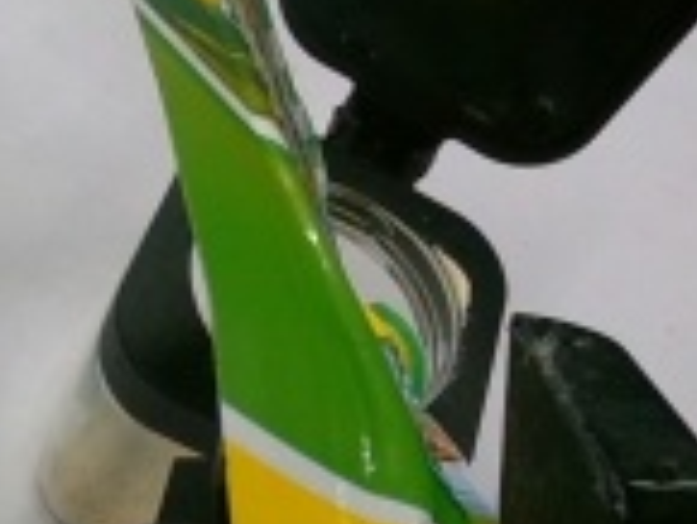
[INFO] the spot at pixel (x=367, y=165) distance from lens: 23cm
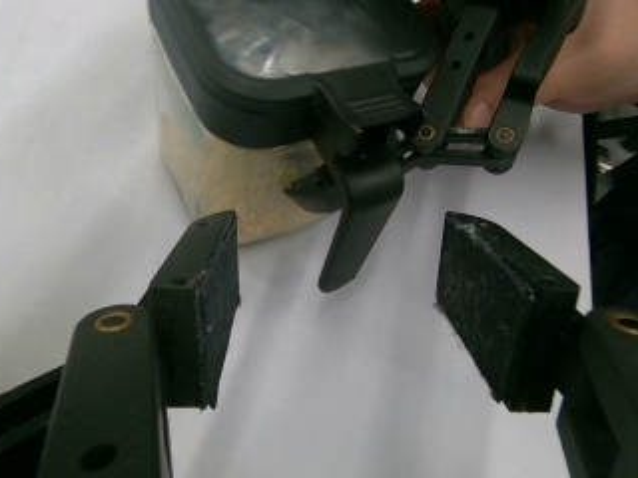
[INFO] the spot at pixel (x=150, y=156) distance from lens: 19cm
